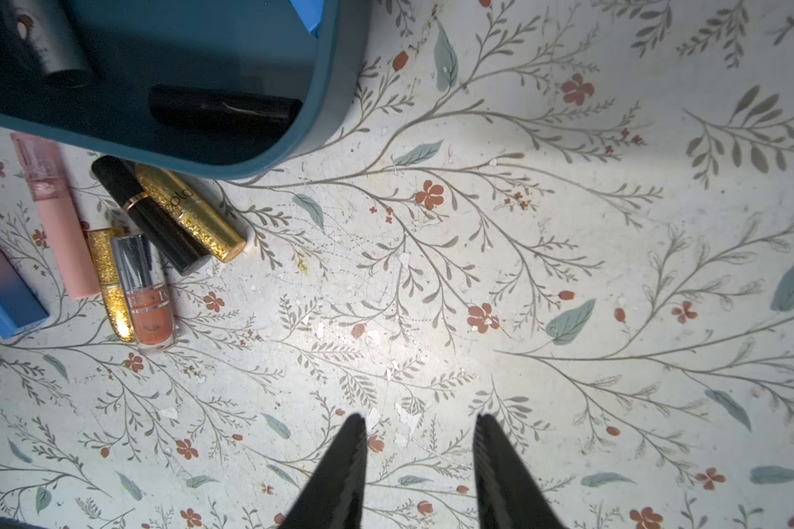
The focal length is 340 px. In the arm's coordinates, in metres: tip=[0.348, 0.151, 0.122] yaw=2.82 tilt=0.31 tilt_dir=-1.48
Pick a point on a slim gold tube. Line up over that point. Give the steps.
Slim gold tube: at (98, 238)
Where the gripper would land: (451, 298)
Offset right in the image ≈ -0.222 m
Offset up in the image ≈ 0.031 m
Image right, in the arm's axes = (cos(yaw), sin(yaw)) = (cos(2.82), sin(2.82)) = (-0.949, 0.316)
Image up, in the arm's axes = (-sin(yaw), cos(yaw)) = (-0.316, -0.949)
Move = offset right * image right + offset up * image up = -0.222 * (-0.949, 0.316) + 0.031 * (-0.316, -0.949) = (0.201, -0.100) m
New position = tip + move = (0.348, 0.151) + (0.201, -0.100) = (0.549, 0.051) m
Length of the move = sqrt(0.201^2 + (-0.100)^2) = 0.225 m
Lined up already (within 0.02 m)? 0.225 >= 0.02, so no
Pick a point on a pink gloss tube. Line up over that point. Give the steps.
Pink gloss tube: at (38, 153)
Where the gripper would land: (451, 298)
Offset right in the image ≈ -0.260 m
Offset up in the image ≈ 0.081 m
Image right, in the arm's axes = (cos(yaw), sin(yaw)) = (cos(2.82), sin(2.82)) = (-0.949, 0.316)
Image up, in the arm's axes = (-sin(yaw), cos(yaw)) = (-0.316, -0.949)
Move = offset right * image right + offset up * image up = -0.260 * (-0.949, 0.316) + 0.081 * (-0.316, -0.949) = (0.221, -0.159) m
New position = tip + move = (0.348, 0.151) + (0.221, -0.159) = (0.569, -0.008) m
Length of the move = sqrt(0.221^2 + (-0.159)^2) = 0.272 m
Lined up already (within 0.02 m)? 0.272 >= 0.02, so no
